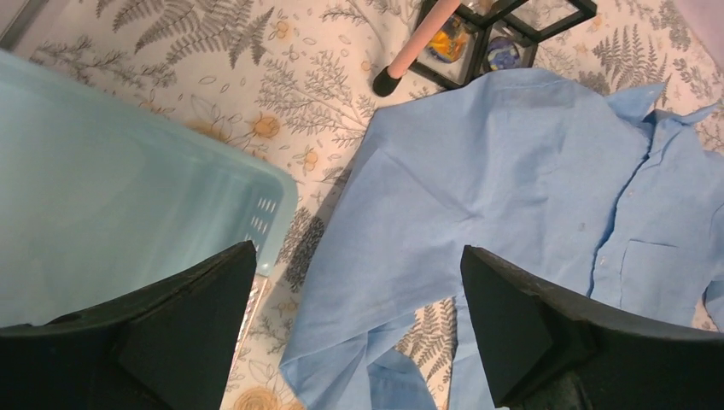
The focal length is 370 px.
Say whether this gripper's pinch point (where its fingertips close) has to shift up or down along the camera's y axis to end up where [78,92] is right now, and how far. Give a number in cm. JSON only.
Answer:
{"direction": "up", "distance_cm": 7.8}

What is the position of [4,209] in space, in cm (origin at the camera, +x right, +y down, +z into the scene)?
(-23.7, 0.0, 24.0)

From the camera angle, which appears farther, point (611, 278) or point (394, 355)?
point (611, 278)

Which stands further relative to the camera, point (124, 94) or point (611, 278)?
point (611, 278)

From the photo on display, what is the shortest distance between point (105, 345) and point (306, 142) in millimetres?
263

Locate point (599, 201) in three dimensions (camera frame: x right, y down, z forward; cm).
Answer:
(27.6, -0.9, 42.5)

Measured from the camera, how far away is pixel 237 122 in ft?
0.961

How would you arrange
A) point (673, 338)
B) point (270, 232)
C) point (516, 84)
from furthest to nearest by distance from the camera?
1. point (516, 84)
2. point (270, 232)
3. point (673, 338)

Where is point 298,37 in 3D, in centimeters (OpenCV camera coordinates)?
(-5.5, -14.4, 30.6)

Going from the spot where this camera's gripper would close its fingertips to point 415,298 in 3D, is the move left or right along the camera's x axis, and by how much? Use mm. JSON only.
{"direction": "right", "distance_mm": 46}

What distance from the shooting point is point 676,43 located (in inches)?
19.59

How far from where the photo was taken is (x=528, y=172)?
379 millimetres

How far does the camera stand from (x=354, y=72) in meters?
0.326

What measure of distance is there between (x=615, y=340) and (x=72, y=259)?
315 millimetres

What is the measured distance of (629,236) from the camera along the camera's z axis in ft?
1.552

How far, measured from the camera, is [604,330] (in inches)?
2.52

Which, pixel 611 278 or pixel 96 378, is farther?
pixel 611 278

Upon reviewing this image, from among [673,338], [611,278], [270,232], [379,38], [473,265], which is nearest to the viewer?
[673,338]

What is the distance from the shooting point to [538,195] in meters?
0.387

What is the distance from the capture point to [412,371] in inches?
13.86

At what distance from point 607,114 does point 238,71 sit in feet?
1.157

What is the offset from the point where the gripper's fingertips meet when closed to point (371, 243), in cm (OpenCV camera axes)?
(0.9, 1.0, 15.9)

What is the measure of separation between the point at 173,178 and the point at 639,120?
48.0 cm

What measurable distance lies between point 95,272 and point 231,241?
0.095m

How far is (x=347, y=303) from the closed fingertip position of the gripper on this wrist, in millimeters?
145

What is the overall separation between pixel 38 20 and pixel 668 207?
26.30 inches

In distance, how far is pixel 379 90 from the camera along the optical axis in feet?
1.068
